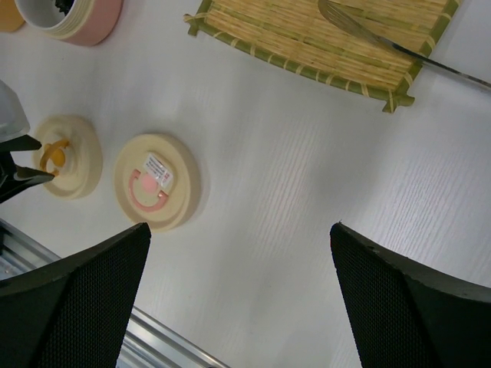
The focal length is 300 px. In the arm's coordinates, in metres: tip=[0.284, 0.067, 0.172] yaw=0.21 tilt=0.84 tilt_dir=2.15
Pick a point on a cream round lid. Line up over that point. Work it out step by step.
Cream round lid: pixel (157, 183)
Where the gripper would land: (300, 191)
Gap right in the picture: about -0.160 m
Gap up in the picture: about 0.001 m
Picture right, in the arm's axes = (cos(yaw), sin(yaw)) = (cos(0.21), sin(0.21)) = (0.978, 0.208)
Picture up, in the arm's axes = (-sin(yaw), cos(yaw)) = (-0.208, 0.978)
Move = gap right * picture right + gap up * picture up = -0.160 * (0.978, 0.208) + 0.001 * (-0.208, 0.978) = (-0.157, -0.032) m
New position = tip + move = (0.284, 0.067) + (-0.157, -0.032) = (0.127, 0.035) m
Distance to move = sqrt((-0.157)^2 + (-0.032)^2) = 0.160 m
Lined up before the move (within 0.02 m)? 0.160 >= 0.02, so no
